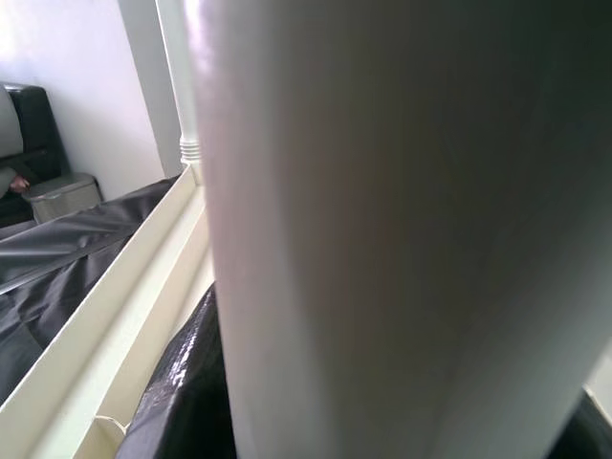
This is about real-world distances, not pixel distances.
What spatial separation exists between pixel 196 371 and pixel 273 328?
0.02 m

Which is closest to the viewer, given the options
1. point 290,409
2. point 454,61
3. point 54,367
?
point 454,61

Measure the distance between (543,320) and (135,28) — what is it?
1.20 metres

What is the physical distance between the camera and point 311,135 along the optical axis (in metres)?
0.06

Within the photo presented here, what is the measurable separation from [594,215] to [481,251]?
0.02m

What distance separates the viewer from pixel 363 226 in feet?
0.20

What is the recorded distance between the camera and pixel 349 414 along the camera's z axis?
7.3 centimetres

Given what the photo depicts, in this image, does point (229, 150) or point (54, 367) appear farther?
point (54, 367)

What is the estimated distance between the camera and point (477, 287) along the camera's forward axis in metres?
0.06

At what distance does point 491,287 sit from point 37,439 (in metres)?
0.24

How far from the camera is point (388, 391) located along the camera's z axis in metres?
0.07

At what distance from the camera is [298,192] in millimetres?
63

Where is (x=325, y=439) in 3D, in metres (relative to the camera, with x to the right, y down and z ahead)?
(0.004, 0.042, 0.074)

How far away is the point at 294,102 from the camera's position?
6.0 centimetres

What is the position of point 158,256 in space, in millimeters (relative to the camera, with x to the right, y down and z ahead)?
(-135, 29, 349)

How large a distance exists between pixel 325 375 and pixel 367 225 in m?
0.03

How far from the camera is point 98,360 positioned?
24.5cm

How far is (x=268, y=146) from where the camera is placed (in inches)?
2.53

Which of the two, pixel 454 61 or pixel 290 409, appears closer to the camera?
pixel 454 61

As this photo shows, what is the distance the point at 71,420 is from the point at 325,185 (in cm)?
22.5

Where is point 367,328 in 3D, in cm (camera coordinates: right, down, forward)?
(1.0, 1.8, 6.6)

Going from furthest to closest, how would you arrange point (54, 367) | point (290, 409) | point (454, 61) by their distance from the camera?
1. point (54, 367)
2. point (290, 409)
3. point (454, 61)
